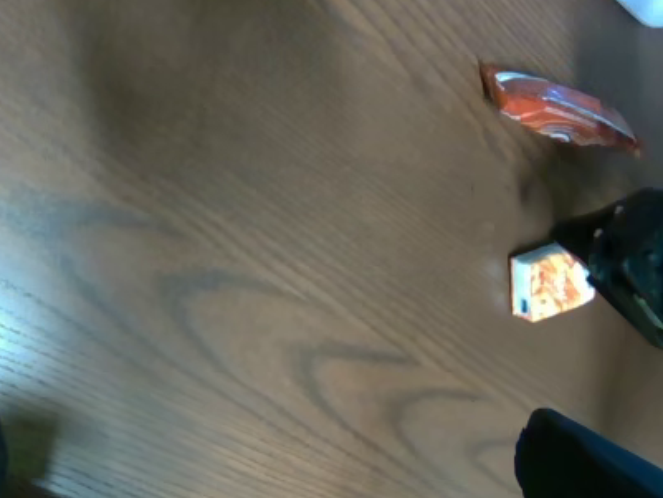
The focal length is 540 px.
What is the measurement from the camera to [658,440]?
2.035 feet

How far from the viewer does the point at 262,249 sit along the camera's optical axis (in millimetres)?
370

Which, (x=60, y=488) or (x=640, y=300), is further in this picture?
(x=640, y=300)

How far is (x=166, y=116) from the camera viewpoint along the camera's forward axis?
327mm

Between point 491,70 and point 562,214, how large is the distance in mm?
149

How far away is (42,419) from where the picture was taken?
1.020 ft

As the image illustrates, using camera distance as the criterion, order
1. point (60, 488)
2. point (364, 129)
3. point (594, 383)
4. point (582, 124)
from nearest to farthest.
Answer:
1. point (60, 488)
2. point (364, 129)
3. point (582, 124)
4. point (594, 383)

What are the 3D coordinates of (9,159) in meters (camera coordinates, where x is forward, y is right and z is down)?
(0.286, -0.185, -0.051)

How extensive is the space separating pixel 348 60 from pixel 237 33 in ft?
0.28

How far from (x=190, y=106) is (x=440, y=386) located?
0.30 metres

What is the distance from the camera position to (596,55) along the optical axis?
0.51 m

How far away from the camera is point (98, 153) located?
0.31 meters

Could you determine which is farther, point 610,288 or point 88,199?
point 610,288

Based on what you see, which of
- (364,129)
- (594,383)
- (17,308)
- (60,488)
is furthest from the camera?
(594,383)

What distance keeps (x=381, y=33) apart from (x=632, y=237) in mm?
213

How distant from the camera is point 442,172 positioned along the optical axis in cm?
43.7

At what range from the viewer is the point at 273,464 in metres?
0.39

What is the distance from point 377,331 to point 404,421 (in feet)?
0.27

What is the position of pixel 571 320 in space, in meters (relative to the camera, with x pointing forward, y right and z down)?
(0.530, 0.219, 0.066)

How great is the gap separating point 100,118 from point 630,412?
580 mm

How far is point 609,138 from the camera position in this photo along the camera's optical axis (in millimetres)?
499

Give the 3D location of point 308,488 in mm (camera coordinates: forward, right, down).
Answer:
(412, -19, 184)

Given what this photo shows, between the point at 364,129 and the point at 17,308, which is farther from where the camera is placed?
the point at 364,129
